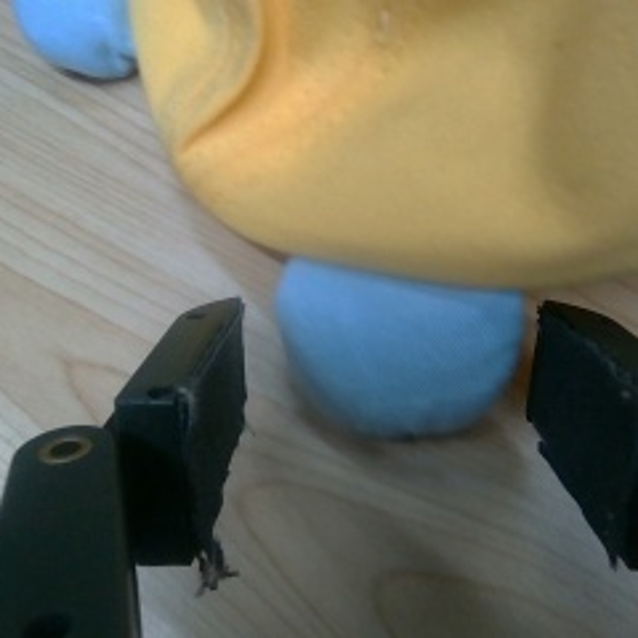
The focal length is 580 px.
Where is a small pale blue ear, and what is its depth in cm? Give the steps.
Pixel: (400, 346)
Edges: (382, 434), (405, 279)
Size in pixels = sqrt((405 - 382)^2 + (434 - 279)^2) = 157 px
Physical size: about 2.9 cm
Distance from the camera = focal length * physical size / size in pixels = 580 * 2.9 / 157 = 10.7 cm
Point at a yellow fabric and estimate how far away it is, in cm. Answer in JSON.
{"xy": [482, 142], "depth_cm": 8.9}
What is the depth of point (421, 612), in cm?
10.2
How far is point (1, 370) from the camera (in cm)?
12.2
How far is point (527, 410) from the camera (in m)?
0.113
